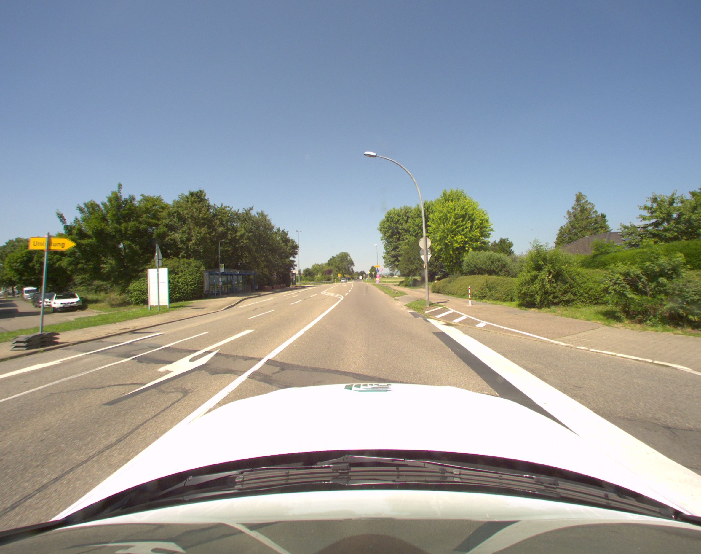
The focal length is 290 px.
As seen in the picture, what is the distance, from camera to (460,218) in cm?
3629

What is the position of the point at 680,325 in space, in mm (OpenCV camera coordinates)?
(8270, 1199, 6779)

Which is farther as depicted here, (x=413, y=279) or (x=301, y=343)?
(x=413, y=279)

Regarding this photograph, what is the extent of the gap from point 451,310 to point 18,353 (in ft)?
43.7

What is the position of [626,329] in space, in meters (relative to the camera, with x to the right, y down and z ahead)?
(7.00, 1.32, 6.95)

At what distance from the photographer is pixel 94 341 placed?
8951 mm

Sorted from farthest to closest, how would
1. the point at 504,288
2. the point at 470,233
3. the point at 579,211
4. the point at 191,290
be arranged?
the point at 579,211
the point at 470,233
the point at 191,290
the point at 504,288

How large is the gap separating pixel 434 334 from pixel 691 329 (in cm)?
605

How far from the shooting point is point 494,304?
13.8 metres

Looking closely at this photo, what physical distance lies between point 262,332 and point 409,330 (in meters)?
4.25

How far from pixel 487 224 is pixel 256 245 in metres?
29.7

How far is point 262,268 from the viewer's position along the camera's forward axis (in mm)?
47816

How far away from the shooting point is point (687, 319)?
6803mm

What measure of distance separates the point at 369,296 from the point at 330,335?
46.6 feet

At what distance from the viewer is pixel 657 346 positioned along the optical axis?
541cm

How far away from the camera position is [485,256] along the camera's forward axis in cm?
2320

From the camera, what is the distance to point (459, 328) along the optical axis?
27.5ft

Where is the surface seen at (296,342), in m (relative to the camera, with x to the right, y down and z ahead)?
(-1.26, 1.55, 6.97)

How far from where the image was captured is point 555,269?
1114cm

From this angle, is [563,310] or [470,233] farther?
[470,233]

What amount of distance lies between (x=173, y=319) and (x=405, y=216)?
43.5 meters

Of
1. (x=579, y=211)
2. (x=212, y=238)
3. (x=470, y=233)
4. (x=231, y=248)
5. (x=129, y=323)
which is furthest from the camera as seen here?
(x=579, y=211)
